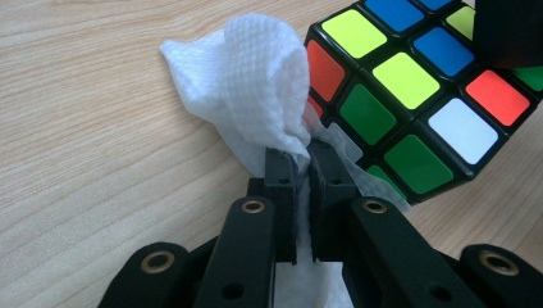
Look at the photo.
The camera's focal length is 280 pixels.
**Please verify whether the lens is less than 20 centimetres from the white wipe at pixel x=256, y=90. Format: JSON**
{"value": true}

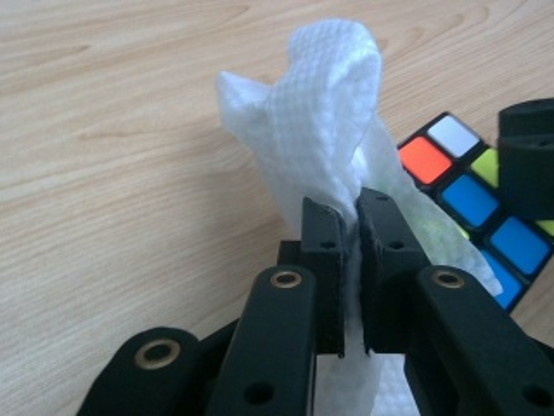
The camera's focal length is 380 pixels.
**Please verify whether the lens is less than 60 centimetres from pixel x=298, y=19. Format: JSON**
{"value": true}

